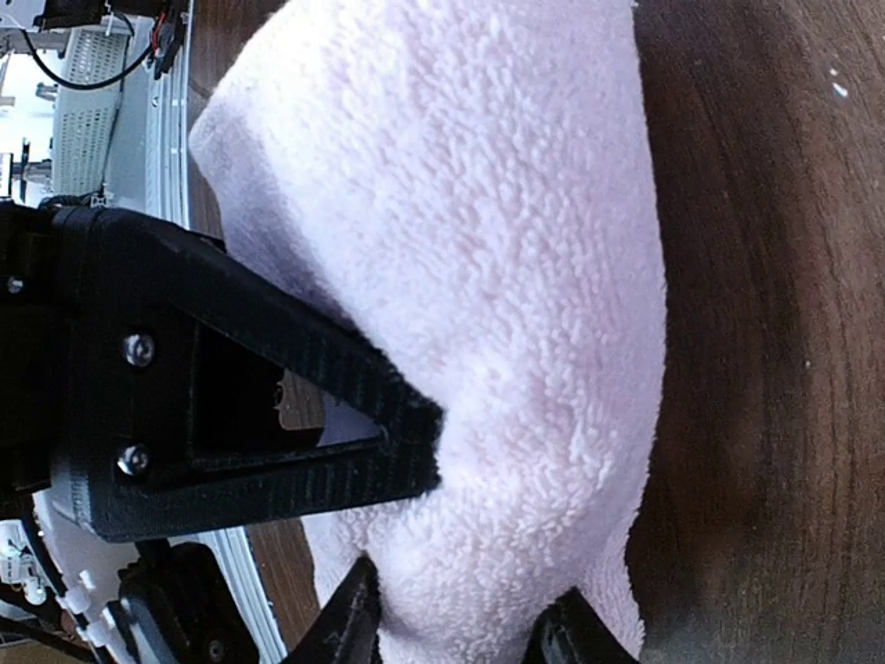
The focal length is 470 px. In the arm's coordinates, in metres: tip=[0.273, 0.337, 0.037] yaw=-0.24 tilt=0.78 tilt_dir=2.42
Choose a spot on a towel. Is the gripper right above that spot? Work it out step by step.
Towel: pixel (429, 166)
Spot straight below the gripper: (457, 580)
Gap right in the image ≈ 0.015 m (measured in the arm's xy plane; from this camera angle, the point appears left of the landing spot)
Gap up in the image ≈ 0.079 m
Image right, in the arm's axes = (cos(yaw), sin(yaw)) = (cos(-0.24), sin(-0.24)) = (0.971, -0.238)
Image up, in the arm's axes = (-sin(yaw), cos(yaw)) = (0.238, 0.971)
Move = gap right × image right + gap up × image up = 0.015 × (0.971, -0.238) + 0.079 × (0.238, 0.971) = (0.033, 0.073) m
Goal = tip + move = (0.273, 0.337) + (0.033, 0.073) = (0.306, 0.410) m
Length of the move = √(0.033² + 0.073²) = 0.080 m
Lined up (within 0.02 m)? 0.080 ≥ 0.02, so no
